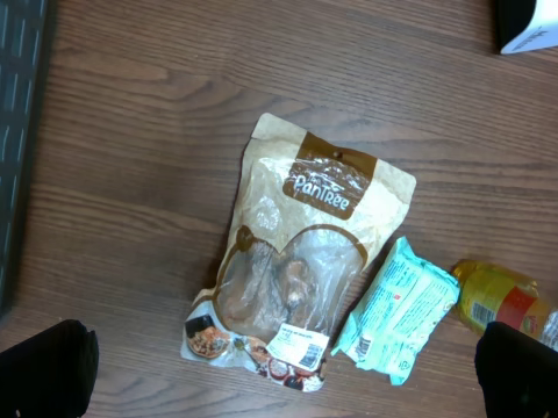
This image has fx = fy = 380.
vertical offset, wrist-cam image, gripper line to the white barcode scanner
(Unit: cm) Answer in a sentence.
In the end effector frame, the vertical misalignment between the approach axis and the white barcode scanner is 7.5 cm up.
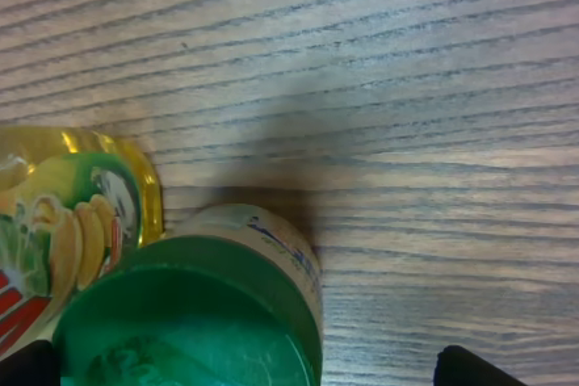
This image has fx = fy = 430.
vertical offset, wrist-cam image, gripper line to the green-lidded jar
(Unit: cm) Answer in a sentence.
In the end effector frame, the vertical misalignment between the approach axis and the green-lidded jar is 0.6 cm up.
